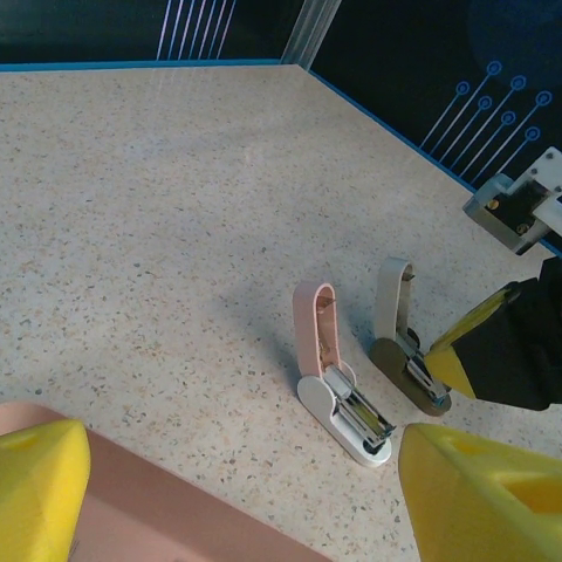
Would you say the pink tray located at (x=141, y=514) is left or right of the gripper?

left

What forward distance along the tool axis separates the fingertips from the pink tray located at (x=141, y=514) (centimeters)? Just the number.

6.5

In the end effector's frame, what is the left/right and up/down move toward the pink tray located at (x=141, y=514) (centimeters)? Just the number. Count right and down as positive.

(-4.5, 11.3)

